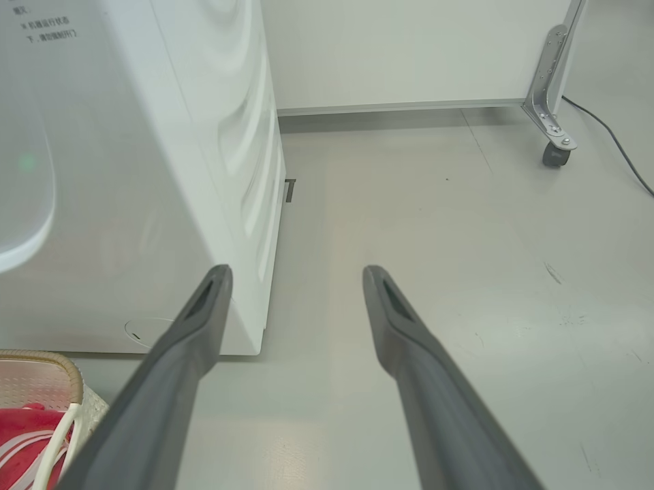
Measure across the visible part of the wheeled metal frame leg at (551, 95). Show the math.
Actual size ~ 29.5 cm
Edge pixels: (547, 165), (556, 26)
Size in pixels = sqrt((556 - 547)**2 + (165 - 26)**2) = 139 px
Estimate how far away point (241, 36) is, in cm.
45.2
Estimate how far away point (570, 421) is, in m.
0.424
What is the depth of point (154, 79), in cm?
22.2
